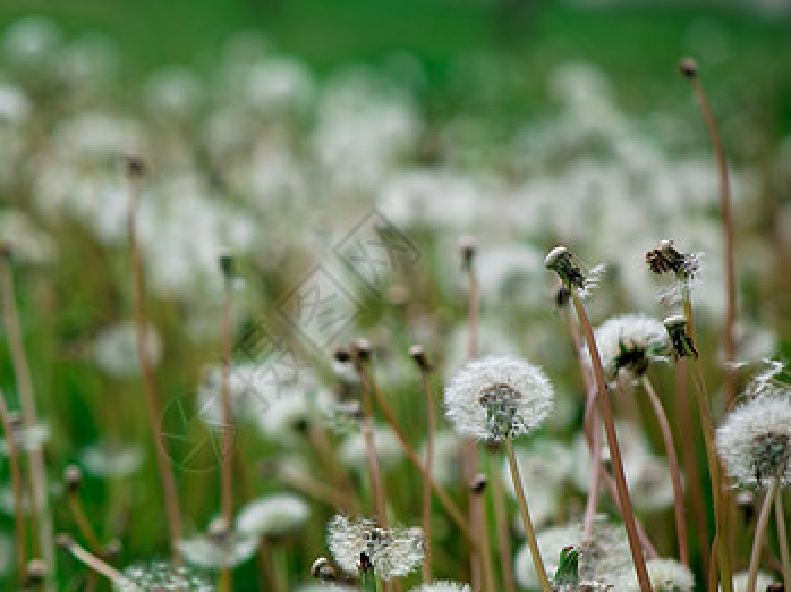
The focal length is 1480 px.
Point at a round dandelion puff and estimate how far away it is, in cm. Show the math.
Position in the image: (497, 398)
Opposite edges: (445, 404), (551, 393)
Size in pixels = √((551 − 445)² + (404 − 393)²) = 107 px
Physical size ≈ 4.6 cm
Depth = focal length × physical size ÷ size in pixels = 1480 × 4.6 ÷ 107 = 63.6 cm
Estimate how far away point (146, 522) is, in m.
1.017
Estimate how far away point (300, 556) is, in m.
0.978
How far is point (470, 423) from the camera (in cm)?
63.3
